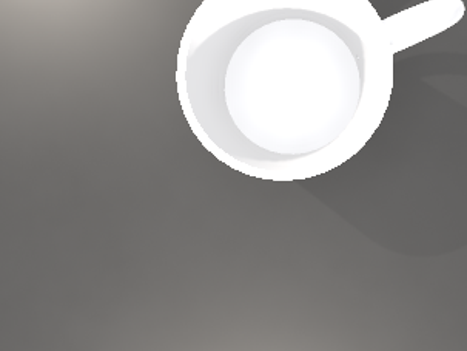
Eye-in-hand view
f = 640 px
Input: distance from camera to the spot at pixel x=117, y=22?
Output: It's roughly 33cm from the lens.
Input: Compute the depth of the spot at pixel x=248, y=27 in camera coordinates.
Output: That's 30cm.
Input: Camera-to-mug at x=293, y=68 range?
Output: Depth: 32cm.
